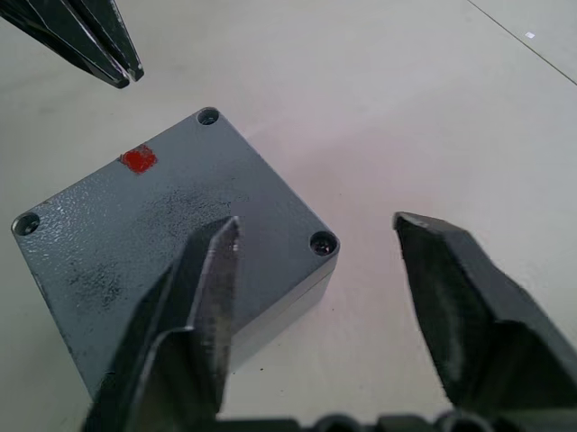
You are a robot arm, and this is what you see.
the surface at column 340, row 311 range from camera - 15.0 cm.
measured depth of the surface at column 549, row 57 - 22.8 cm.
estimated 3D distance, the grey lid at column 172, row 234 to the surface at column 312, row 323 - 7.3 cm.
